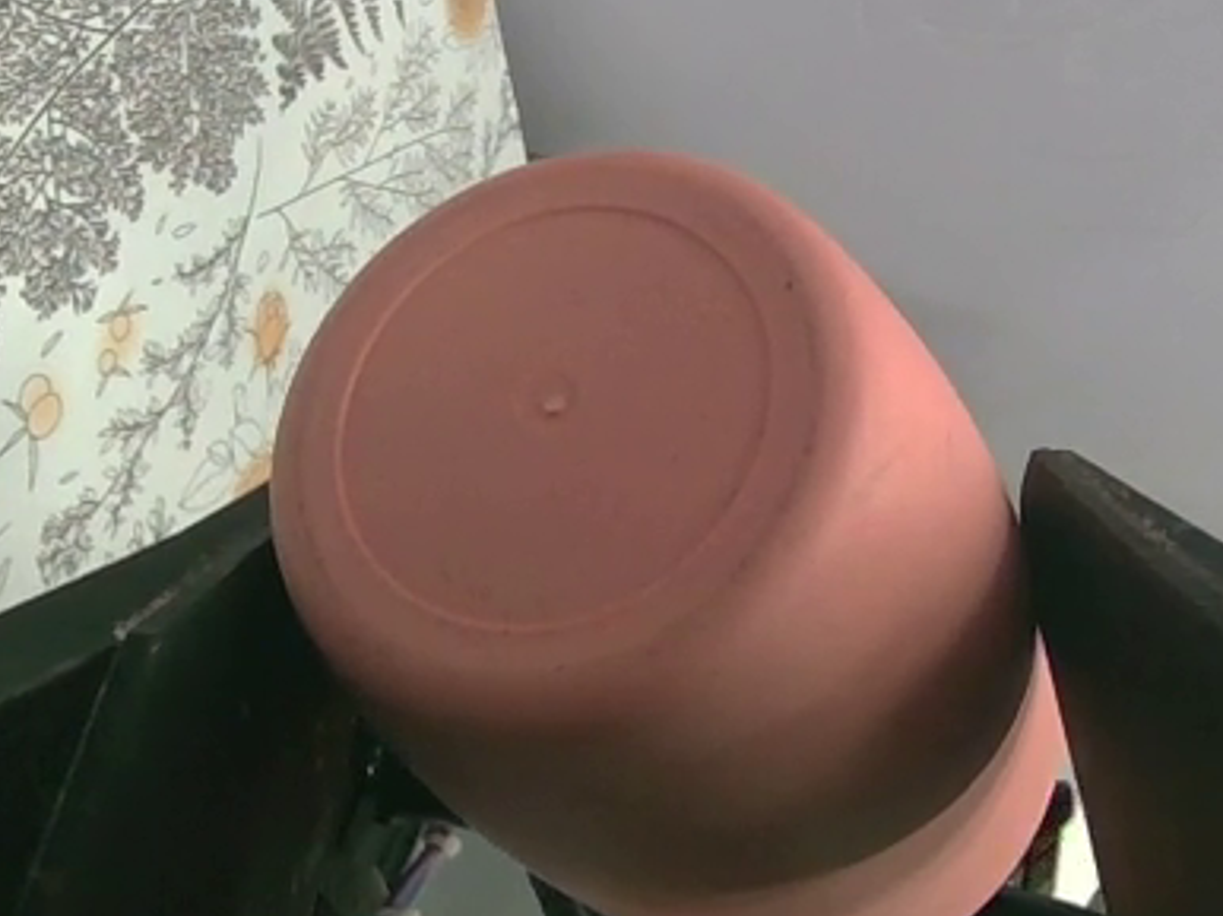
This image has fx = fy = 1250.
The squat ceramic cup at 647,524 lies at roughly 9.7cm from the camera.
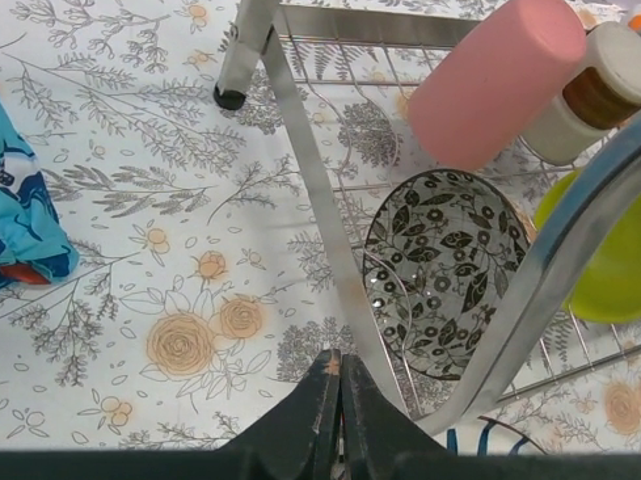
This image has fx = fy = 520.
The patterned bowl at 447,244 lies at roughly 33.1cm from the camera.
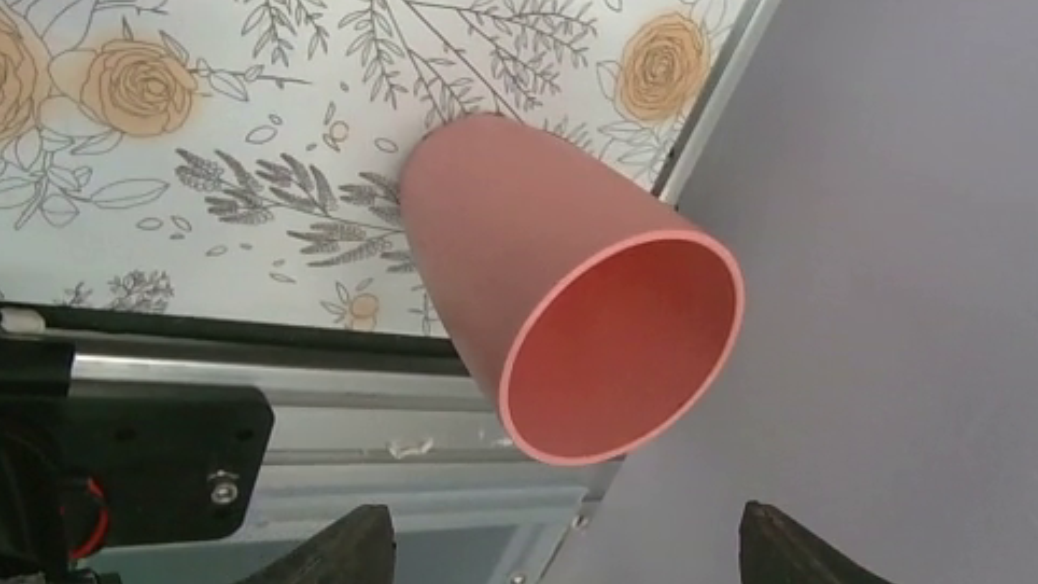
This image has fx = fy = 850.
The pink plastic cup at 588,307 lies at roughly 28.2cm from the camera.
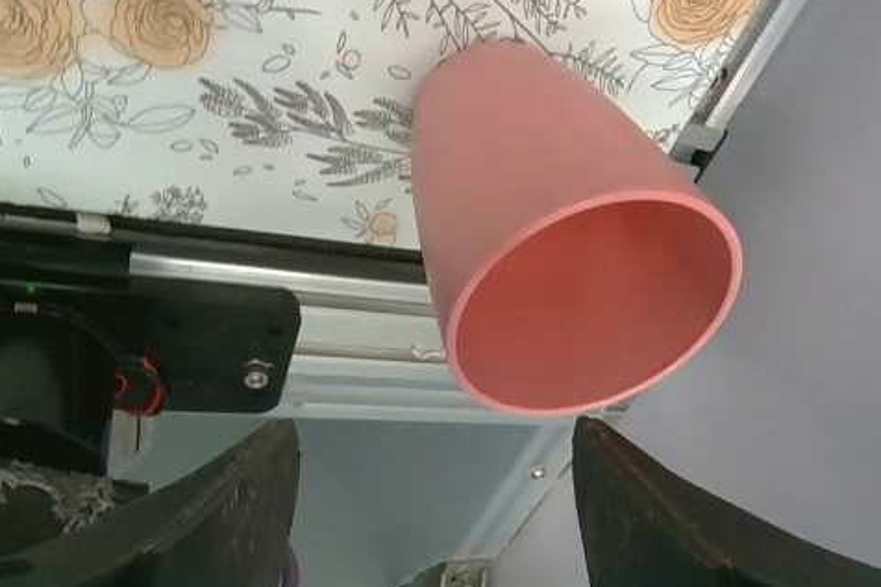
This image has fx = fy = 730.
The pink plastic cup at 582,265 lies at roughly 23.0cm from the camera.
